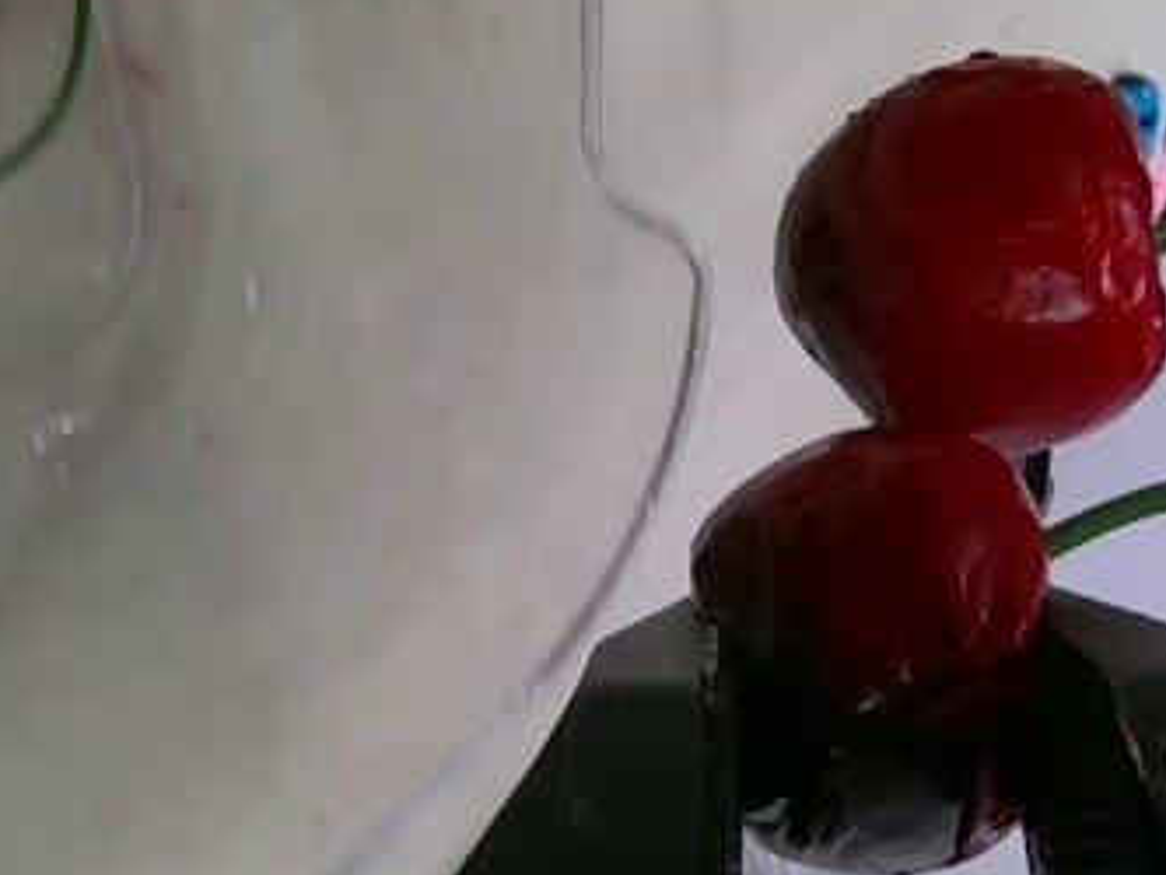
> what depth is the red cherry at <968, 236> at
9 centimeters
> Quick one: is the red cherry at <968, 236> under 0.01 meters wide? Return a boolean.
False
